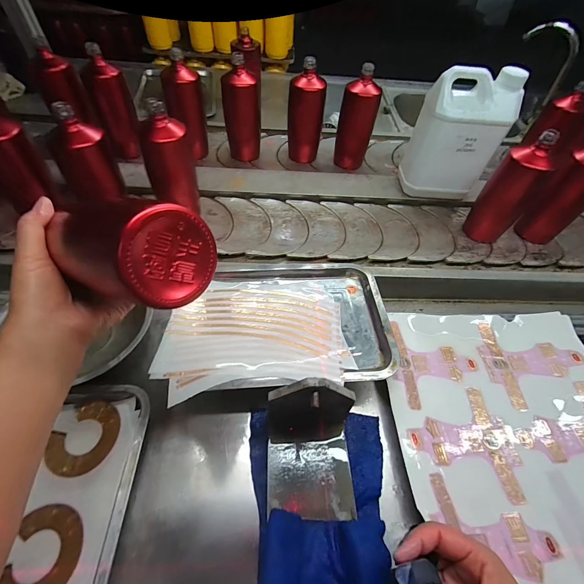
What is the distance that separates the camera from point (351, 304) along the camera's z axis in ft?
1.558

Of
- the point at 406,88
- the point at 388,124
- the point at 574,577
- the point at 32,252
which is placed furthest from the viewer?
the point at 406,88

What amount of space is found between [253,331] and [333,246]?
250 millimetres

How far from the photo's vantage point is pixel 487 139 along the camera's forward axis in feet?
1.899

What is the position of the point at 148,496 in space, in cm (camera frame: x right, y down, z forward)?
(-16.4, 23.4, 34.8)

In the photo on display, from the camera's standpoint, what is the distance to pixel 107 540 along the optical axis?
12.04 inches

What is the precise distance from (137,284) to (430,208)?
0.676 meters

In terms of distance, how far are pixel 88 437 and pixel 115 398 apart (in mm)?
50

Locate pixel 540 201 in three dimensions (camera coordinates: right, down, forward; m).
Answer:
(0.522, -0.189, 0.639)

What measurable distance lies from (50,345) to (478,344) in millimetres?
552

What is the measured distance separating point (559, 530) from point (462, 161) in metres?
0.599

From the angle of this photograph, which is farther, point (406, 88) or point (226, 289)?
point (406, 88)

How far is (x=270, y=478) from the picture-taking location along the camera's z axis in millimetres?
355

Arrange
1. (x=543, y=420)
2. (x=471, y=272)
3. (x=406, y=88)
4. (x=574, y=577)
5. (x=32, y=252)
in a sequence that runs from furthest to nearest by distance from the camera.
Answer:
(x=406, y=88)
(x=471, y=272)
(x=543, y=420)
(x=574, y=577)
(x=32, y=252)

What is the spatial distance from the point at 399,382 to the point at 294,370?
160mm

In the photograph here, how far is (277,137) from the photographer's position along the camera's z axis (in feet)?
2.746

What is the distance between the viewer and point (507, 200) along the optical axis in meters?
0.575

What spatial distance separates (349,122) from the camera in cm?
70.5

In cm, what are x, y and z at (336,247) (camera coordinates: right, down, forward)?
(8.5, -8.5, 58.5)

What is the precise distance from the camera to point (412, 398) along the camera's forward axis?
0.424 meters

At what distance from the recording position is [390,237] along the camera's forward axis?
0.622m

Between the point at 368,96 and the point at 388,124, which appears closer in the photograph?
the point at 368,96

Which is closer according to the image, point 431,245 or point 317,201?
point 431,245
